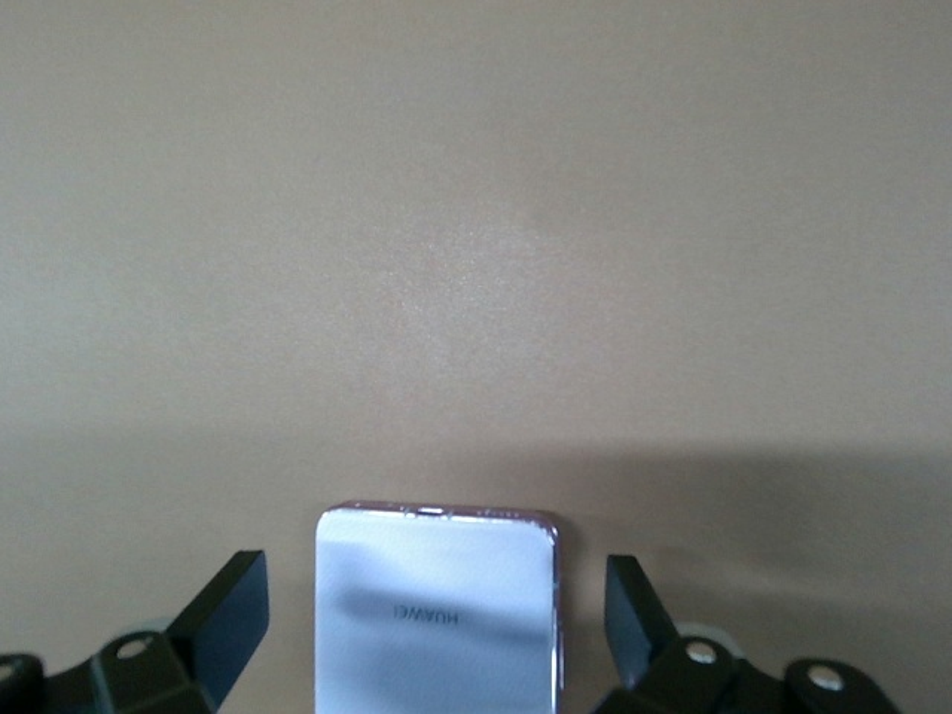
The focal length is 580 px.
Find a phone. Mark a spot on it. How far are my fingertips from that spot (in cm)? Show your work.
Where the fingertips would meet: at (441, 569), depth: about 16.4 cm
Phone: at (438, 616), depth: about 17.8 cm
Forward = object depth - fingertip depth = 17.8 - 16.4 = 1.4 cm
Right of the fingertips: about -0.2 cm
Down from the fingertips: about 2.0 cm
Distance = sqrt(forward^2 + right^2 + down^2) = sqrt(1.4^2 + (-0.2)^2 + 2.0^2) = 2.4 cm
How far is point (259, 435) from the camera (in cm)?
20.3
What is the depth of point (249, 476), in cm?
20.3
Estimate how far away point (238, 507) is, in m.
0.203
